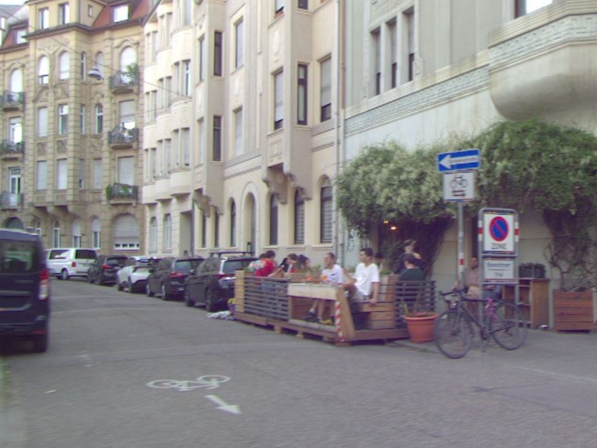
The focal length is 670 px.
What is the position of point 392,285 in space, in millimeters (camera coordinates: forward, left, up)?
(11484, -1637, -1022)

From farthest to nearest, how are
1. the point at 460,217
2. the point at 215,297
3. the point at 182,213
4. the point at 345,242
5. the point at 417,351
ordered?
the point at 182,213
the point at 345,242
the point at 215,297
the point at 460,217
the point at 417,351

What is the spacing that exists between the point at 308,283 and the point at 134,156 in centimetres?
3648

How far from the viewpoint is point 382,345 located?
10233mm

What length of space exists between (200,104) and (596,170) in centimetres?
2278

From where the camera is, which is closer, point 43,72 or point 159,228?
point 159,228

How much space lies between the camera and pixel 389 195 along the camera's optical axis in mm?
14222

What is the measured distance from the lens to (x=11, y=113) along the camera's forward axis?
2129 inches

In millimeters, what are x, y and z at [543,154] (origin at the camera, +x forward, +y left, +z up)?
(10825, -4052, 1112)

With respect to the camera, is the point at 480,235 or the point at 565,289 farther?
the point at 565,289

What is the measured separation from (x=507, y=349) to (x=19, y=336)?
7.93 meters

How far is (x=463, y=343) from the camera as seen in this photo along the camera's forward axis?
31.8ft

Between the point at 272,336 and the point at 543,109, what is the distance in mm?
6217

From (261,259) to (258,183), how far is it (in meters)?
11.2

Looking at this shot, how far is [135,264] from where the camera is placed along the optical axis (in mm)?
28435

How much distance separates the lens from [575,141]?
10803 millimetres

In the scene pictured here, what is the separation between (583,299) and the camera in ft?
36.3

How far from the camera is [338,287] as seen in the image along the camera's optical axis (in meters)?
11.0

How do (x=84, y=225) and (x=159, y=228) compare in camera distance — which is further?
(x=84, y=225)

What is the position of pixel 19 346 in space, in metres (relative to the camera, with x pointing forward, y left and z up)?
(10.37, 4.08, -1.74)

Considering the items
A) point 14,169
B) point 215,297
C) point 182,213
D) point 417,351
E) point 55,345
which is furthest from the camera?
point 14,169

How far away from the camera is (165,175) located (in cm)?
3921

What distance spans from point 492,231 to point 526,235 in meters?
2.59
